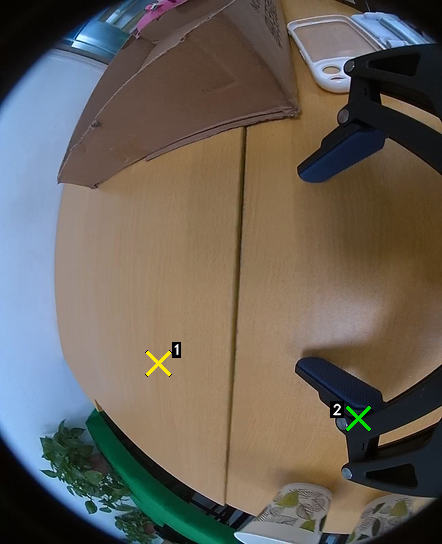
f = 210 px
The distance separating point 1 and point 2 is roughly 17.6 cm.
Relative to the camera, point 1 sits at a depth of 17.7 cm.
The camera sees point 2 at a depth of 5.2 cm.
